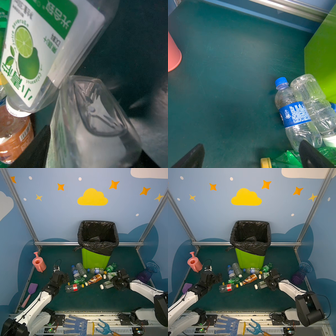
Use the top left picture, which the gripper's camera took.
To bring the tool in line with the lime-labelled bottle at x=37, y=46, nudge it left.
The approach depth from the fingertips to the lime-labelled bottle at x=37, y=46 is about 1.3cm.
